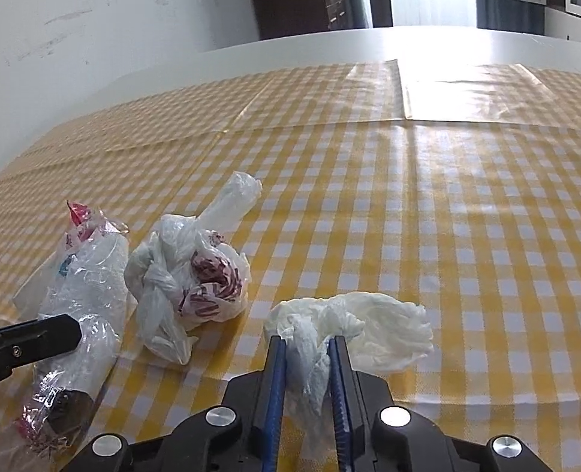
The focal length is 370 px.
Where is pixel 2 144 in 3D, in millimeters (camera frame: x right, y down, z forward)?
(-730, -244, 696)

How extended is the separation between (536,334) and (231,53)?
0.873 m

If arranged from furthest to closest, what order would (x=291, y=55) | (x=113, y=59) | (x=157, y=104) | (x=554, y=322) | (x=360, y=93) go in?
(x=113, y=59), (x=291, y=55), (x=157, y=104), (x=360, y=93), (x=554, y=322)

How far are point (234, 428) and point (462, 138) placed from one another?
0.301 metres

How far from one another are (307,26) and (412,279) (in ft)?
7.428

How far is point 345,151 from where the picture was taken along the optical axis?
302 mm

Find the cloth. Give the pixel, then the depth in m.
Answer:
(517, 251), 0.181 m

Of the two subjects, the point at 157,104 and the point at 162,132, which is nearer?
the point at 162,132

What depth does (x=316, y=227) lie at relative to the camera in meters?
0.231

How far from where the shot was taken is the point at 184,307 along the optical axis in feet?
0.512

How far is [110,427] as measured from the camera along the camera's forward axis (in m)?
0.145

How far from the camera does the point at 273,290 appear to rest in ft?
0.645

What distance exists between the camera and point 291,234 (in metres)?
0.231

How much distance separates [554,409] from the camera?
110mm

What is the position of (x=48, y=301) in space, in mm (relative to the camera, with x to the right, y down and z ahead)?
(-137, 34, 172)

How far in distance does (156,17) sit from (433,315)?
4.973 feet

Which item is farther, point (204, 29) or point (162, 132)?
point (204, 29)

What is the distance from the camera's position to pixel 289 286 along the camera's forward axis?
0.644 ft
